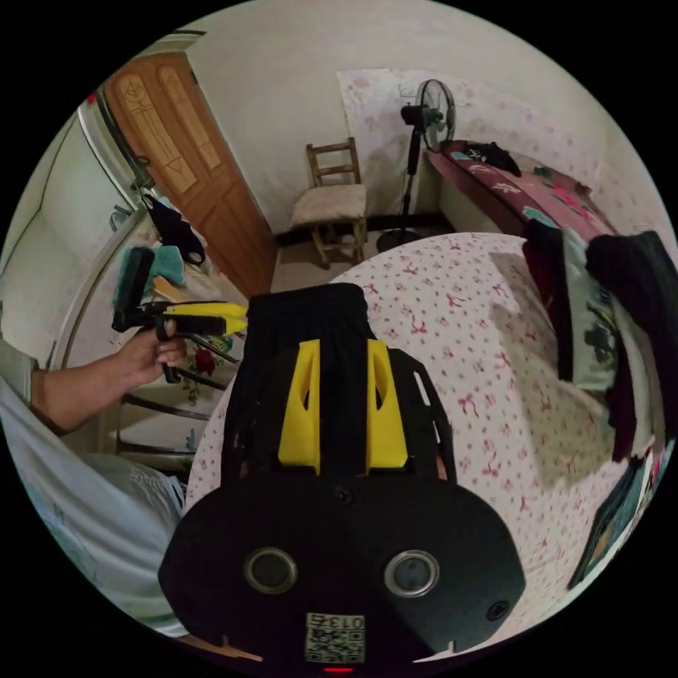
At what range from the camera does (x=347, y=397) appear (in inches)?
8.74

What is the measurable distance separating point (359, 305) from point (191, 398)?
0.635 metres

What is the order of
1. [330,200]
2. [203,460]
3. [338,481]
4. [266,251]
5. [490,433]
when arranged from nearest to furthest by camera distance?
1. [338,481]
2. [490,433]
3. [203,460]
4. [330,200]
5. [266,251]

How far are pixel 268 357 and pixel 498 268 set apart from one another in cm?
43.4

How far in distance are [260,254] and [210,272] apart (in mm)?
821

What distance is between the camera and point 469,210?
0.974m

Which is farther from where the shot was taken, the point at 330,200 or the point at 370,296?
the point at 330,200

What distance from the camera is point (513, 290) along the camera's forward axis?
0.875 ft

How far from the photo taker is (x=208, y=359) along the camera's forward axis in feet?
2.097

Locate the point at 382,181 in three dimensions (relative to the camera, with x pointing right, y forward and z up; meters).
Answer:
(0.298, 1.119, 1.156)

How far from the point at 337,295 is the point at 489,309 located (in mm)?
242

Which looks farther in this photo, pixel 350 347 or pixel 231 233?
pixel 231 233

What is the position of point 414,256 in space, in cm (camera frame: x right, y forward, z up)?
(13.8, 33.3, 16.0)

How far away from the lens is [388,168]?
1024 millimetres

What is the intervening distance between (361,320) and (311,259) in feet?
4.783

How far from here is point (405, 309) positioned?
28.8 cm

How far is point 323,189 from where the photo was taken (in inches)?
42.11

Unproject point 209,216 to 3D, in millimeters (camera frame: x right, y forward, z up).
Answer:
(-686, 769, 657)

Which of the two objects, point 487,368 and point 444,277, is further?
point 444,277

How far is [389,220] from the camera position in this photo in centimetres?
144.3

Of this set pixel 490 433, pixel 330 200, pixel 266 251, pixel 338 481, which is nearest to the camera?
pixel 338 481

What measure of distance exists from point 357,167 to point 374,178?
0.187 meters

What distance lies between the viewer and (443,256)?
0.323 m
